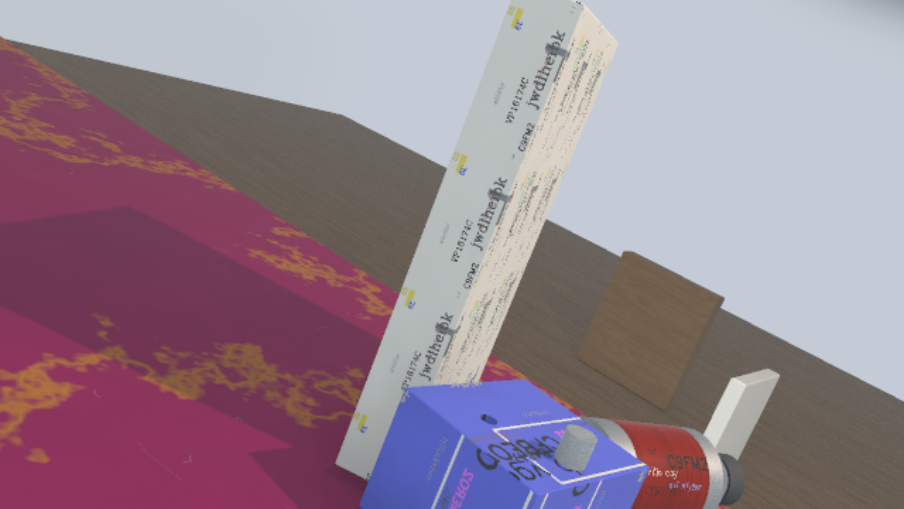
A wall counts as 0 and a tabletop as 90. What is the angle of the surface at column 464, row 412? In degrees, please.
90°
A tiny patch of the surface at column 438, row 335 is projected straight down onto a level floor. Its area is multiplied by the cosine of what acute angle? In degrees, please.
90°
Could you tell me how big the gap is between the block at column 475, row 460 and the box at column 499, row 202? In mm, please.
4 mm
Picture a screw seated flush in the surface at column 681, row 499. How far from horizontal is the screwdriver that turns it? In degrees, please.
7°
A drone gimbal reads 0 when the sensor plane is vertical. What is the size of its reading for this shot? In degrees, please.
13°
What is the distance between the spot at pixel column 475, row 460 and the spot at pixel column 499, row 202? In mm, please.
111 mm
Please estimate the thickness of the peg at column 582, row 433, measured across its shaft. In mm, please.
14 mm
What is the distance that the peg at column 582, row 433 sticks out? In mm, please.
14 mm
